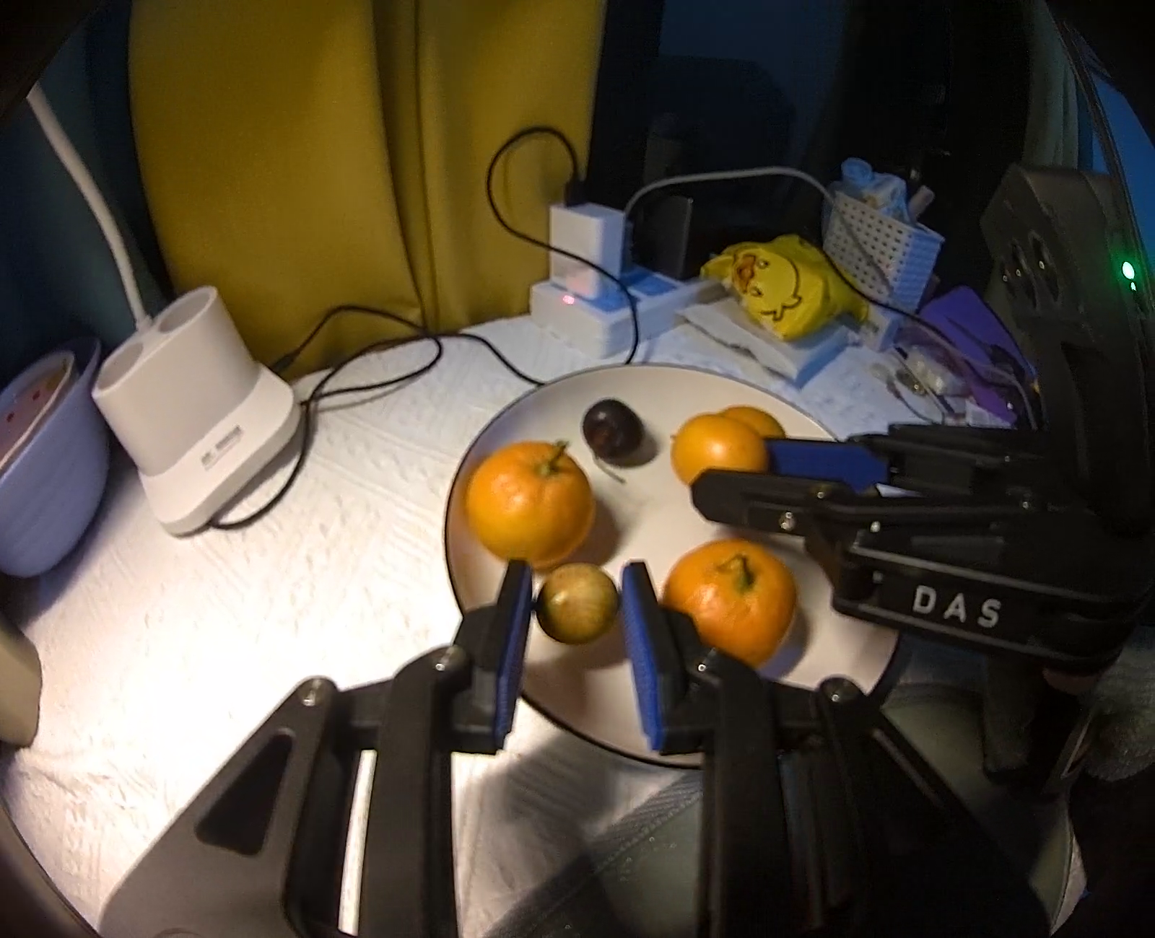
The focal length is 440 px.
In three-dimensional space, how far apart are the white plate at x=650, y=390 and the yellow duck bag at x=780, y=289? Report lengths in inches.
My estimate is 5.3 inches.
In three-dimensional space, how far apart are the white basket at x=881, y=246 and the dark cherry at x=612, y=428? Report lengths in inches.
My estimate is 13.3 inches.
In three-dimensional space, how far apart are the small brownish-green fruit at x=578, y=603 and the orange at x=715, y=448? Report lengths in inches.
My estimate is 3.0 inches.
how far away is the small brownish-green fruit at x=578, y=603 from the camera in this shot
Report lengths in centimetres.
12.0 centimetres.
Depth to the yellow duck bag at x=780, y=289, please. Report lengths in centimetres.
I'd estimate 25.3 centimetres.
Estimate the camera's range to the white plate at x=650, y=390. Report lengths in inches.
It's 8.3 inches away.
